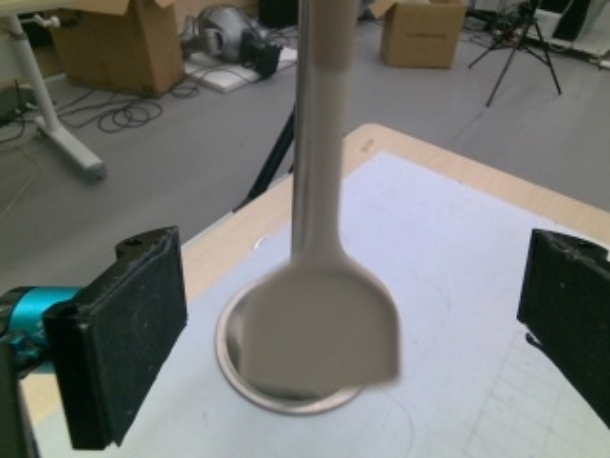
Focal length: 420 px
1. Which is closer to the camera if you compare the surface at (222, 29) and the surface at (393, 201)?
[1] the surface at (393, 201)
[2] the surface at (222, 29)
[1] the surface at (393, 201)
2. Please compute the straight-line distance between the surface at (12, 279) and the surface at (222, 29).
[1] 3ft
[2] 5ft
[2] 5ft
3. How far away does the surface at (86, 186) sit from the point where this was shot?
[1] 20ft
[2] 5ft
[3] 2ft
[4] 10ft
[2] 5ft
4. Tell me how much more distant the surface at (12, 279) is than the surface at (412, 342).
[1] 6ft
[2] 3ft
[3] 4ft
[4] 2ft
[2] 3ft
